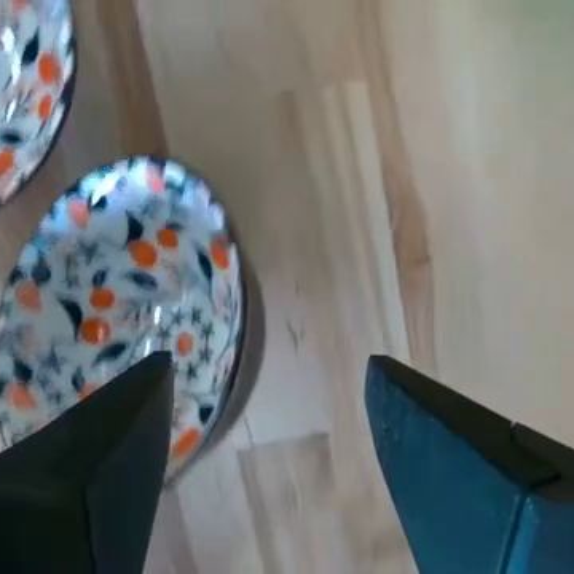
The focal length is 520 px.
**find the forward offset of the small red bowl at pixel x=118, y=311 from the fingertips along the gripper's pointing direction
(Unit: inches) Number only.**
4.4

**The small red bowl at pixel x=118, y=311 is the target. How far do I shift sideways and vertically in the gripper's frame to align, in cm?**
6.0 to the left and 3.0 down

